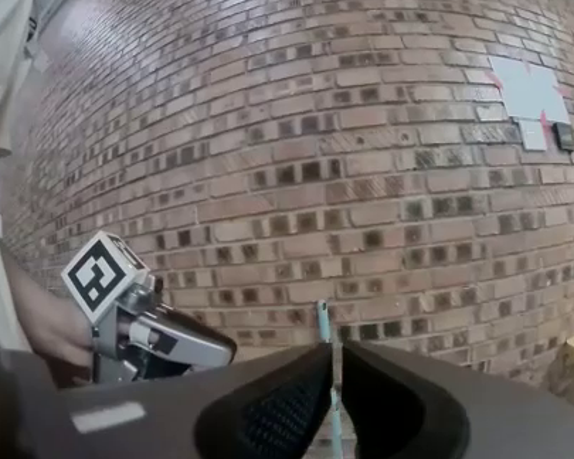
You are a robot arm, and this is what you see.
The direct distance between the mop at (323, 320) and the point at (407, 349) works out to 24.0 cm.
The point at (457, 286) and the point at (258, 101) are 72.7 cm apart.
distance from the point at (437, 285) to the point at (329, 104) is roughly 54.0 cm
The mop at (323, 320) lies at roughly 51.4 cm from the camera.
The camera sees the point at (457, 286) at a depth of 41.5 cm.
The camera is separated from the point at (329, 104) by 50.3 cm.
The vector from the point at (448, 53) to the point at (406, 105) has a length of 24.5 cm.
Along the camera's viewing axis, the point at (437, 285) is 43.1 cm out.
